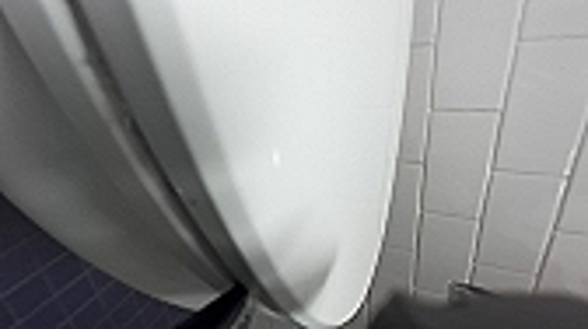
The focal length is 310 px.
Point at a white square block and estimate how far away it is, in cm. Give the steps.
Location: (547, 110)
Edges: (535, 169), (558, 42)
Size in the image = sqrt((558 - 535)^2 + (169 - 42)^2) = 129 px
Real size: about 13.8 cm
Depth = focal length * real size / size in the image = 310 * 13.8 / 129 = 33.2 cm
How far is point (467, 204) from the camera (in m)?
0.415
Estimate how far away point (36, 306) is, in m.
0.458
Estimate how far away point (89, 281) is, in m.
0.527
